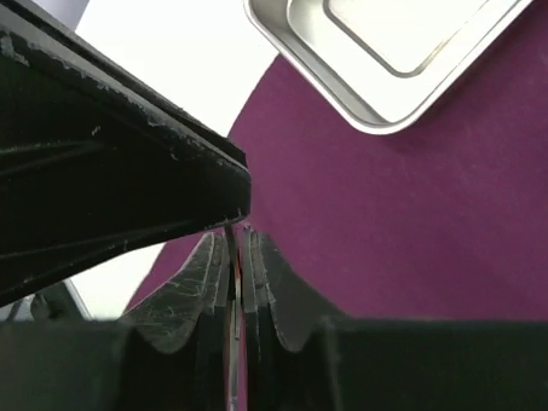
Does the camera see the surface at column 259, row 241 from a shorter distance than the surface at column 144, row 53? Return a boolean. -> True
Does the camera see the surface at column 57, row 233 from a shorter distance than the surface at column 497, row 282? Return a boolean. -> True
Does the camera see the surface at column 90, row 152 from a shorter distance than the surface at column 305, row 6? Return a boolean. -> True
